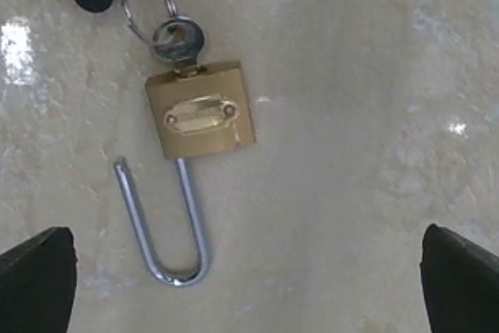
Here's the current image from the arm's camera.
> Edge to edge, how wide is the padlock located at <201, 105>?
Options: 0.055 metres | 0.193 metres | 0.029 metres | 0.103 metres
0.029 metres
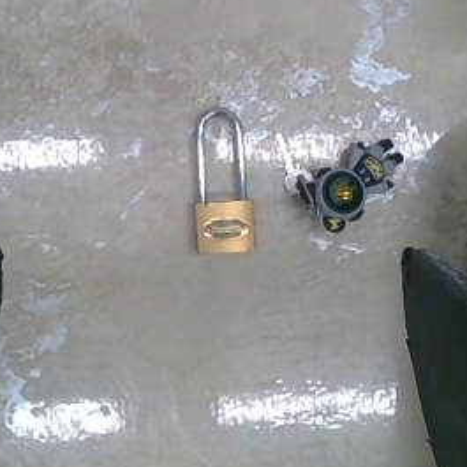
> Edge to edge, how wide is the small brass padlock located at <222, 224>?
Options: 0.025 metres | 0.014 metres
0.025 metres
